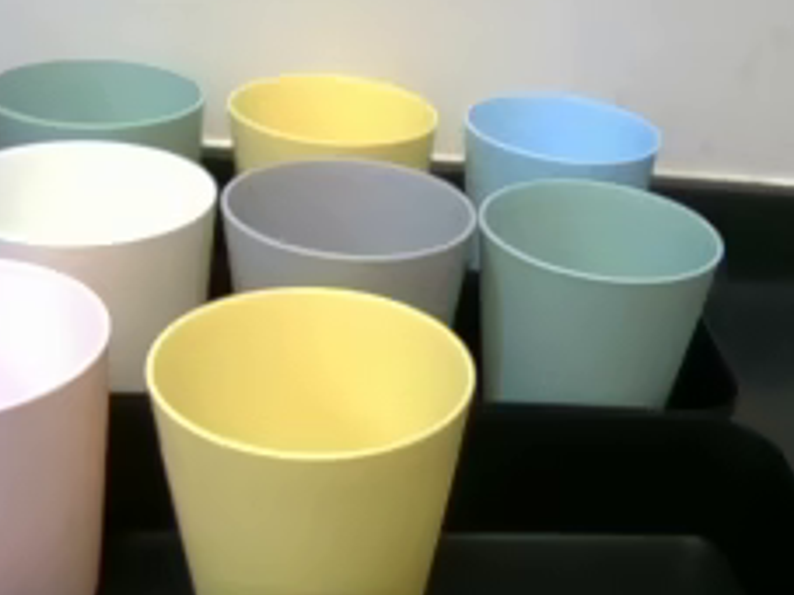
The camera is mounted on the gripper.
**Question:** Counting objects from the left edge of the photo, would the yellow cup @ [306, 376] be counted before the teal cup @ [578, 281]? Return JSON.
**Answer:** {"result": "yes"}

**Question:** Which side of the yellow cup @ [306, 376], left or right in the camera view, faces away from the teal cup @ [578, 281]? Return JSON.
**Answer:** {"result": "left"}

